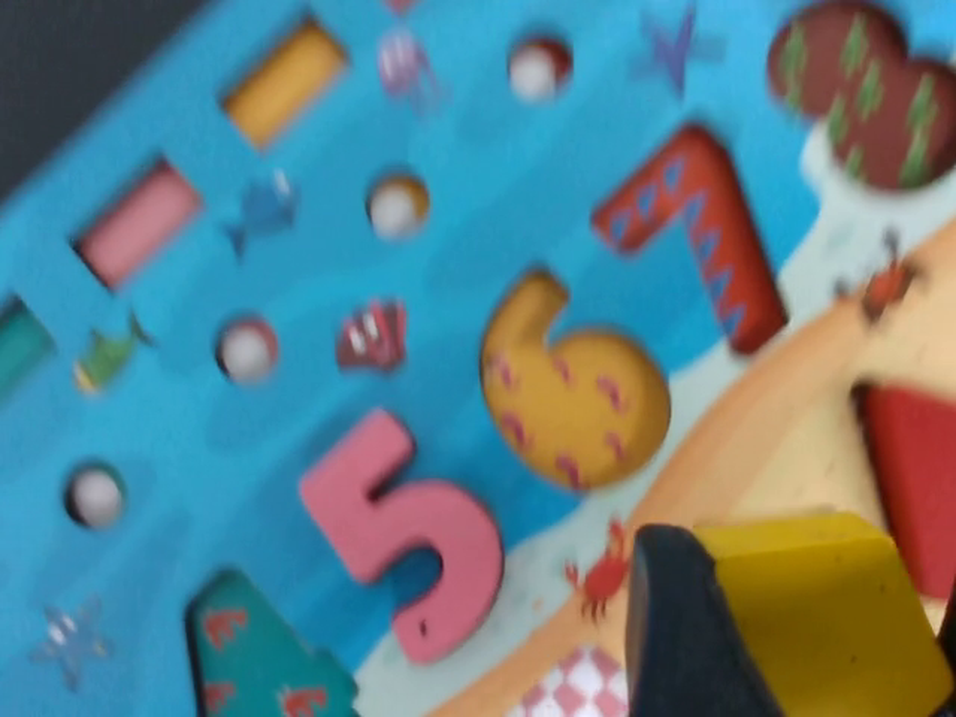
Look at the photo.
**Which direction, left or right, in the image should the red triangle be carried to place it onto the yellow wooden block at pixel <306, 60>?**
left

**Suppose the left side of the image were blacked out. Would the red triangle be hidden?**
no

